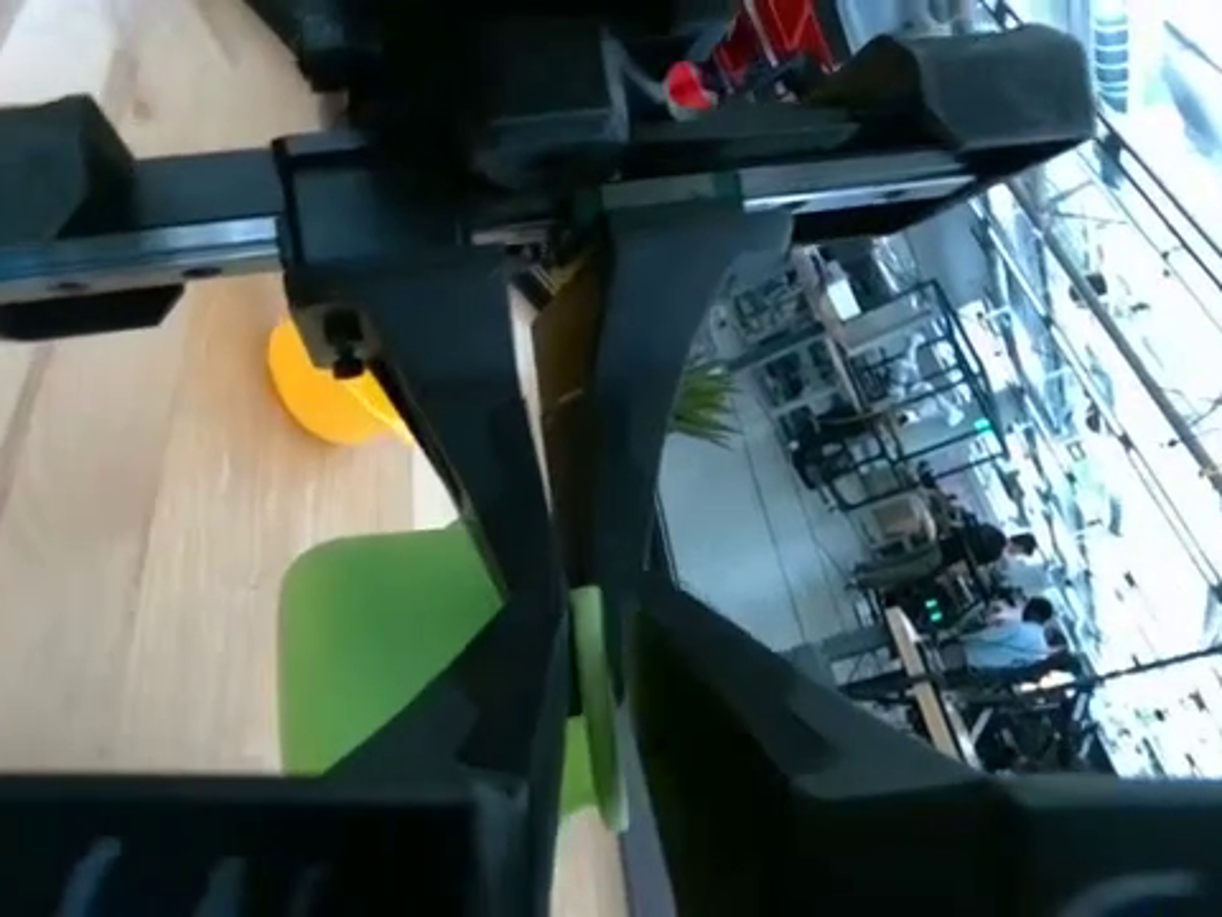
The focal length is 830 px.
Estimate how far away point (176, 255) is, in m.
0.122
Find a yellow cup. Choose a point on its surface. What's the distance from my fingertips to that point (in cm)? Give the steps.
Where the fingertips would meet: pixel (594, 602), depth ~ 10.9 cm
Yellow cup: pixel (339, 408), depth ~ 34.3 cm
Forward = object depth - fingertip depth = 34.3 - 10.9 = 23.4 cm
Right of the fingertips ~ -8.3 cm
Down from the fingertips ~ -4.1 cm
Straight-line distance = sqrt(forward**2 + right**2 + down**2) = sqrt(23.4**2 + (-8.3)**2 + (-4.1)**2) = 25.2 cm
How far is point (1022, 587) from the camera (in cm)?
418.6
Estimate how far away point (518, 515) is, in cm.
12.2
